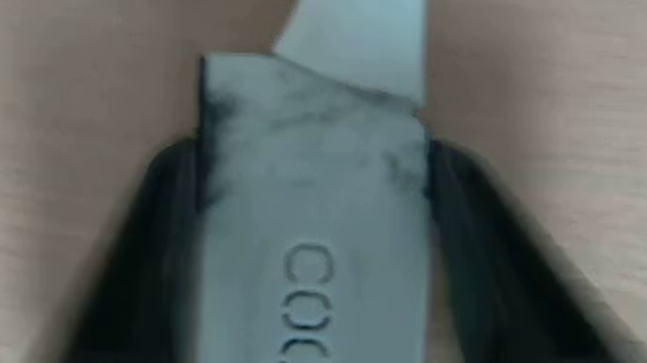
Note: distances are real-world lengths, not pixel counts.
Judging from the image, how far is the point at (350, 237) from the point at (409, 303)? approx. 0.016 m
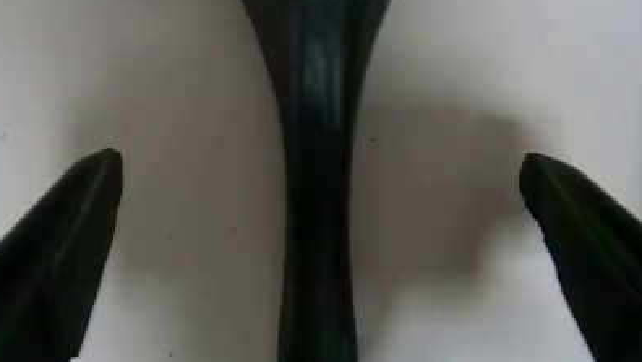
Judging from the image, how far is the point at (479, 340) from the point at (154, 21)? approx. 0.130 m
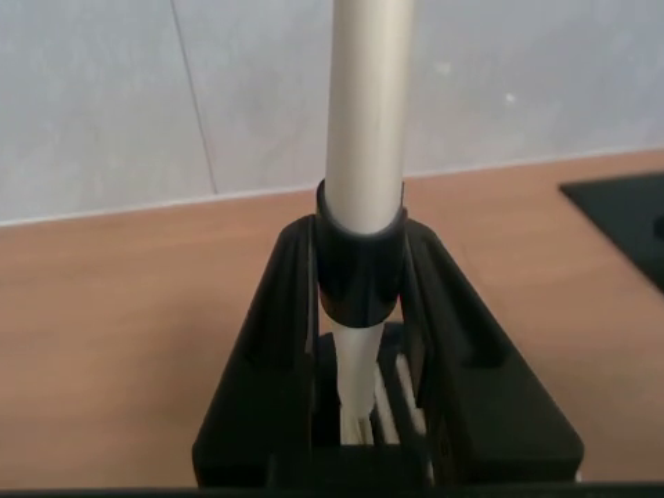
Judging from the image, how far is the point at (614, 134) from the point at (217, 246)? approx. 0.685 m
